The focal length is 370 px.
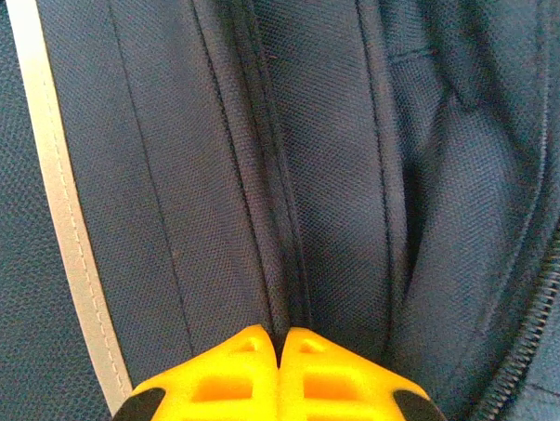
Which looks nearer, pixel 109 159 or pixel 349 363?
pixel 349 363

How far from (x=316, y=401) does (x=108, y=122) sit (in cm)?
8.7

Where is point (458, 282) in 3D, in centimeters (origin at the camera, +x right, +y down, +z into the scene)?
(4.6, 1.8, 9.5)

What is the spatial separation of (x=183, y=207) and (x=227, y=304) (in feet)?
0.093

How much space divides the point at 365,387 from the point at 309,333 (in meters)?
0.024

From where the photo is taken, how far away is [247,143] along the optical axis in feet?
0.297

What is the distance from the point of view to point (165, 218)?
0.324 feet

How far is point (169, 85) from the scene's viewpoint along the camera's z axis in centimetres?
9.7

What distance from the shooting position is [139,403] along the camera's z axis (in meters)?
0.059

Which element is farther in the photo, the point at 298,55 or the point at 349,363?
the point at 298,55

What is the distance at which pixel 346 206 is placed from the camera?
9.9 cm

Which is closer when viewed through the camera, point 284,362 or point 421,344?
point 284,362

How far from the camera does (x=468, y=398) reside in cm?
9.5

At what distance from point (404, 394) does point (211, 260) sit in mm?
56

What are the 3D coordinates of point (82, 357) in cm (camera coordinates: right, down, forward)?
(-5.7, 4.2, 10.3)

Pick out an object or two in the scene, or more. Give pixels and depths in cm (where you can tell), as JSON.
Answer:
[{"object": "large dark navy fabric backpack", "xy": [165, 175], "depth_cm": 9.9}, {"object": "zip teeth", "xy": [537, 314]}]

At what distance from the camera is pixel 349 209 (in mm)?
99

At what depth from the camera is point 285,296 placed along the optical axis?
9.4 centimetres
